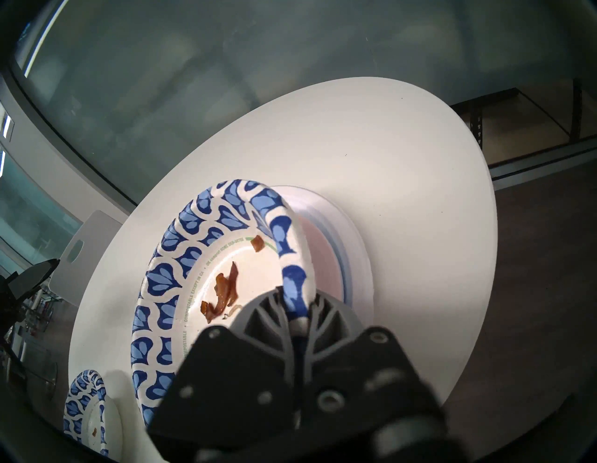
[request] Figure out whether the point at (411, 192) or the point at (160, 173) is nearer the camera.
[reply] the point at (411, 192)
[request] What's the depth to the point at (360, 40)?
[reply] approximately 59.7 cm
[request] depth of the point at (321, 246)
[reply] approximately 18.7 cm
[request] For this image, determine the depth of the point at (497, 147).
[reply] approximately 93.9 cm
